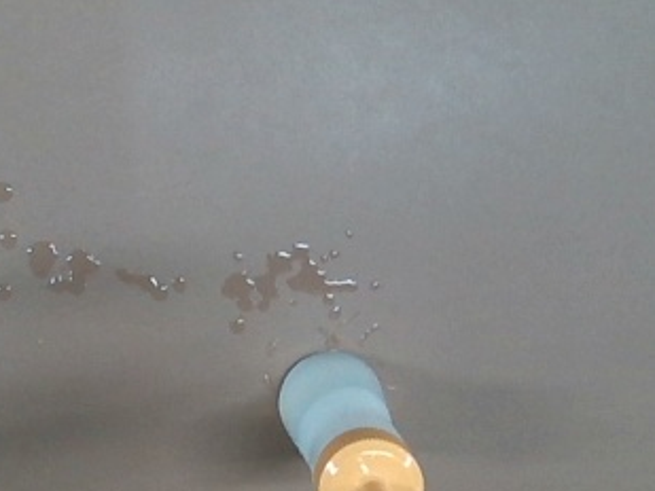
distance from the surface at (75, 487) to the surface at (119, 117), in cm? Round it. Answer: 26 centimeters
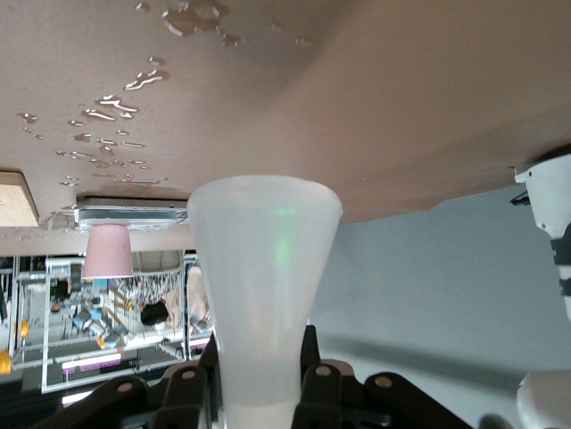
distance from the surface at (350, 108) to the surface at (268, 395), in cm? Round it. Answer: 23 centimeters
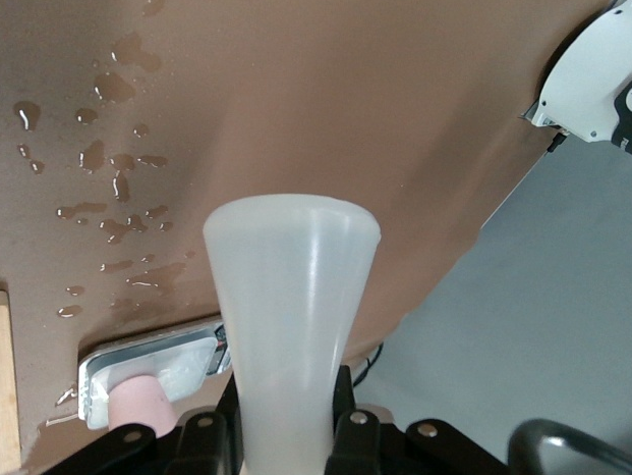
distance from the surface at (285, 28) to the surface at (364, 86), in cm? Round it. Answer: 11 centimeters
